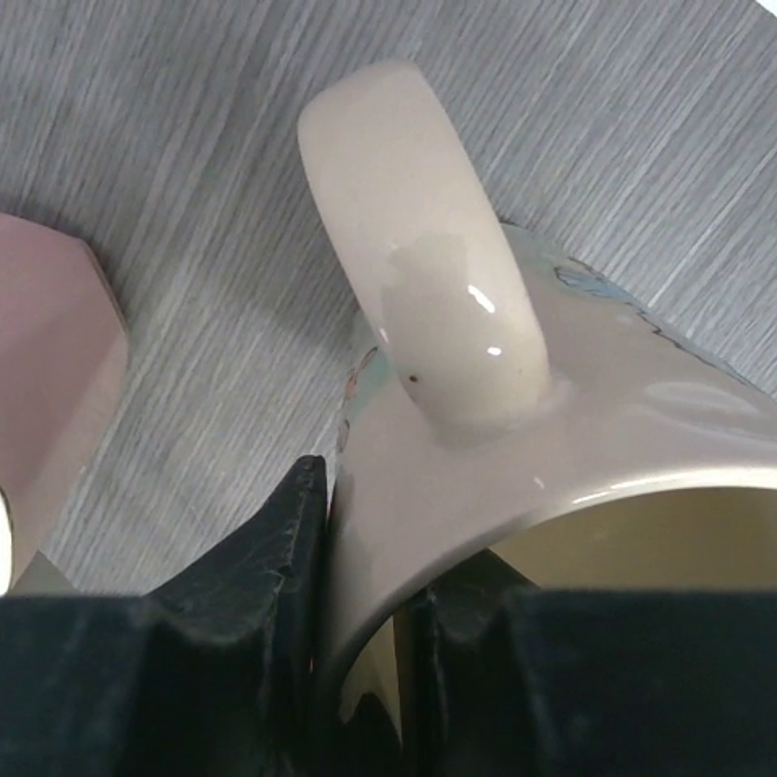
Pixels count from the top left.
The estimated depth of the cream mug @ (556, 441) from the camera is 0.082 meters.
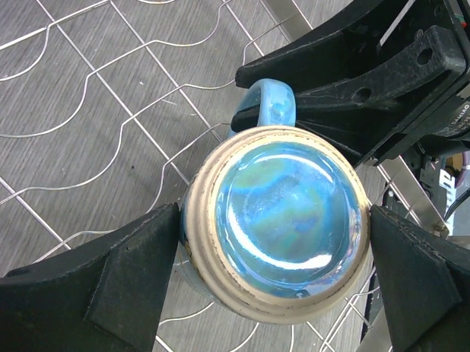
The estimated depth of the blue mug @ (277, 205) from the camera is 0.137 meters.
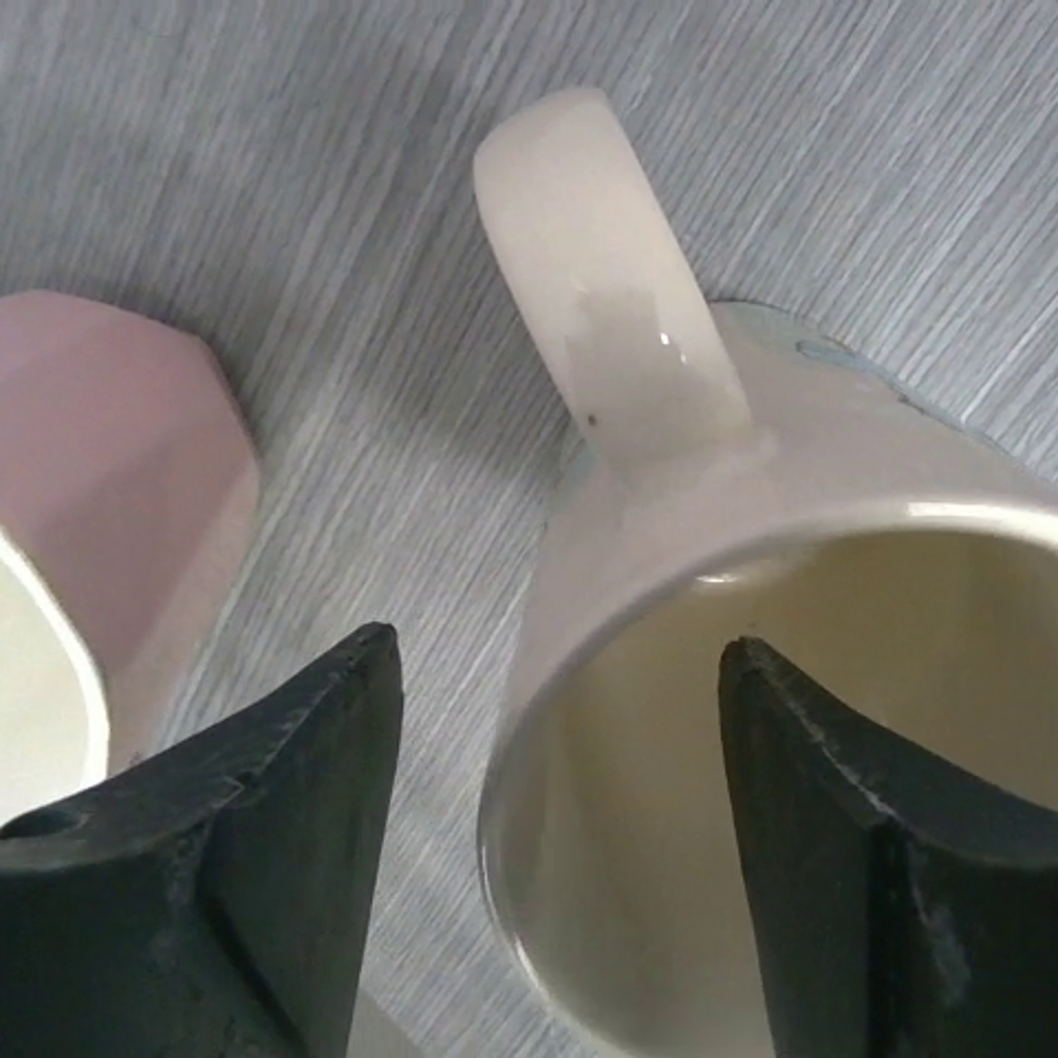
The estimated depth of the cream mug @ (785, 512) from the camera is 0.095 meters.
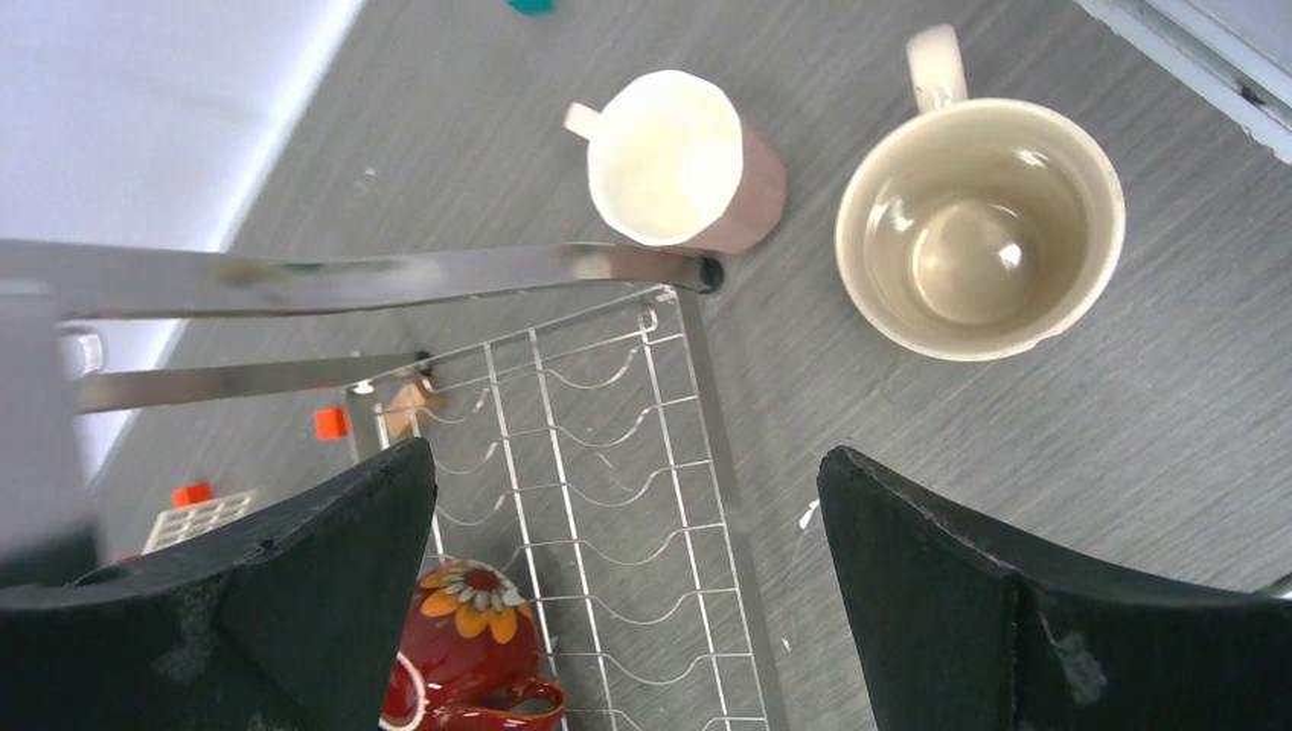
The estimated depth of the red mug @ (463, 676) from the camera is 0.405 meters.
